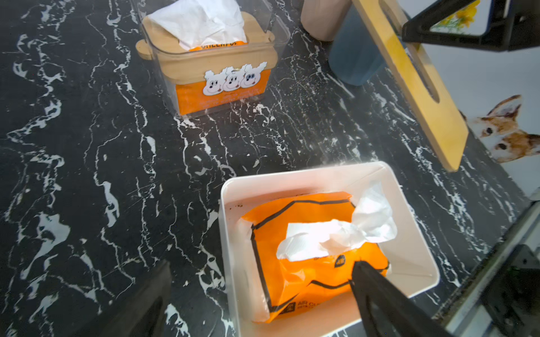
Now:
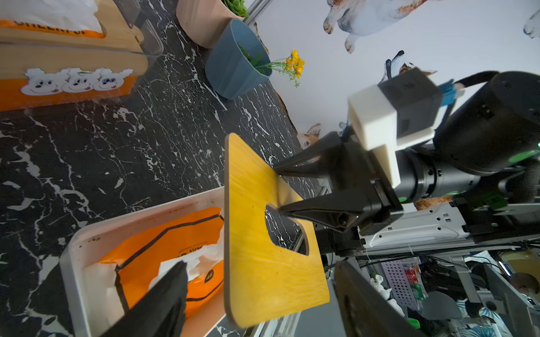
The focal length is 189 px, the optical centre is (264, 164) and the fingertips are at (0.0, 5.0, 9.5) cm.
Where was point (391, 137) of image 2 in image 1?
out of view
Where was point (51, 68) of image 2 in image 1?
[217, 70]
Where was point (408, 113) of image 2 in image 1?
out of view
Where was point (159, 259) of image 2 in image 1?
[287, 227]
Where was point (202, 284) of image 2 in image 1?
[332, 268]
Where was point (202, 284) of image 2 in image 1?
[332, 269]
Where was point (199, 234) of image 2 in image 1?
[327, 214]
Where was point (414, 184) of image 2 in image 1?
out of view
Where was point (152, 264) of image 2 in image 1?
[281, 230]
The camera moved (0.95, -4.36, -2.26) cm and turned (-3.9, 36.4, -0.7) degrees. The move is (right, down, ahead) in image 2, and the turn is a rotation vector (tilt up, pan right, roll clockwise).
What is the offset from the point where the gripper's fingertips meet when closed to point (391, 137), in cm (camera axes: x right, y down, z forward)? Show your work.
In image 1: out of view, so can't triangulate
Depth by eye ≈ 14.2 cm
Right of the camera = (x − centre x) × depth ÷ focal length = (391 − 264) × 14.2 ÷ 189 = 9.5 cm
Down from the camera = (y − centre y) × depth ÷ focal length = (137 − 164) × 14.2 ÷ 189 = -2.0 cm
Offset = (right, down, depth) − fingertips = (9.5, -2.0, 14.2) − (0.0, 5.0, 9.5) = (9.5, -7.0, 4.7) cm
If I closed now, would that point be between the fingertips? no
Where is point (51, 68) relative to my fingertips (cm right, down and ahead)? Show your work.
In image 1: (217, 70)
Lens distortion: small
Corrected for the turn = (217, 70) rotated by (3.9, -36.4, 0.7) degrees = (29, -6)
Disparity in y = -6 − 68 = -74 px
Pixels from centre = -6 − 164 = -170 px
Depth = (focal length × move down − pixels from centre × move ahead) ÷ disparity = (189 × (-4.36) − (-170) × (-2.26)) ÷ (-74) = (-824.04 − 384.2) ÷ (-74) = -1208.24 ÷ (-74) = 16.3 cm
Right of the camera ≈ -18.5 cm
Down from the camera ≈ -7.9 cm
Offset = (right, down, depth) − fingertips = (-18.5, -7.9, 16.3) − (0.0, 5.0, 9.5) = (-18.5, -12.9, 6.8) cm
If I closed now, would that point be between the fingertips? no
